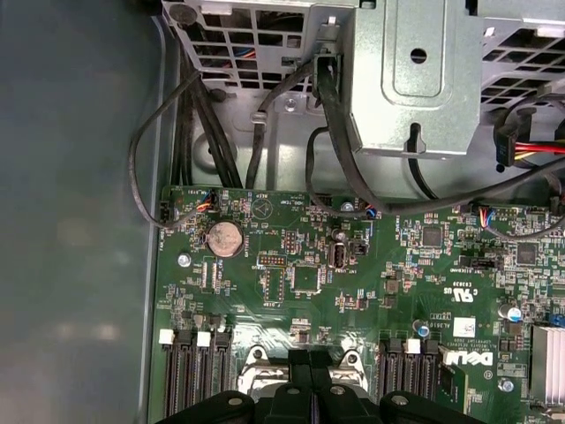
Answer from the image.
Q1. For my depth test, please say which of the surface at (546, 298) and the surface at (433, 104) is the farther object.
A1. The surface at (546, 298).

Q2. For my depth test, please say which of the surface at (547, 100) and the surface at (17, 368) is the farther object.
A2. The surface at (547, 100).

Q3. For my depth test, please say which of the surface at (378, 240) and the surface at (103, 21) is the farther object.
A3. The surface at (378, 240).

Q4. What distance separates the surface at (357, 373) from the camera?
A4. 19.8 cm.

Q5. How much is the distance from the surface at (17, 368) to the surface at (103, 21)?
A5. 12.7 cm.

